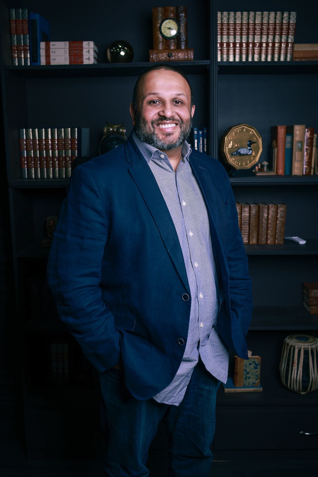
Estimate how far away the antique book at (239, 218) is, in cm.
242.2
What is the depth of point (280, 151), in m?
2.37
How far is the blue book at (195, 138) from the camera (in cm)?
230.1
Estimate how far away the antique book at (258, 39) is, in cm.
221.9
